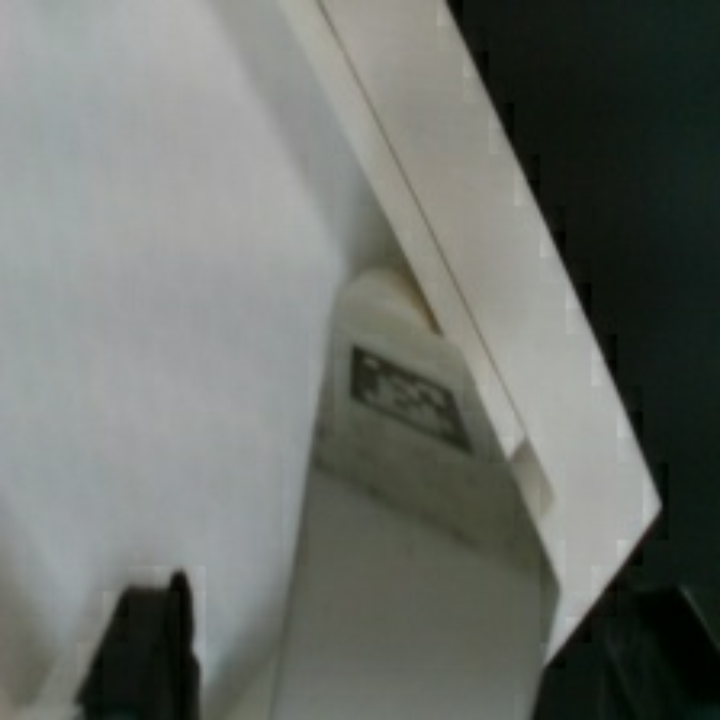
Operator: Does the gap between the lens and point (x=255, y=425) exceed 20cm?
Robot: No.
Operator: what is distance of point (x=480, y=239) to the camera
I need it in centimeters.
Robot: 11.5cm.
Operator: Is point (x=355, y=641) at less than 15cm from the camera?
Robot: Yes.
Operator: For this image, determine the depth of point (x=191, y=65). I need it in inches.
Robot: 5.1in.
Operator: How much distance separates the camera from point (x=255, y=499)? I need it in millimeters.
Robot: 148mm.
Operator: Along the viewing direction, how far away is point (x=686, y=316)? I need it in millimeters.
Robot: 143mm.
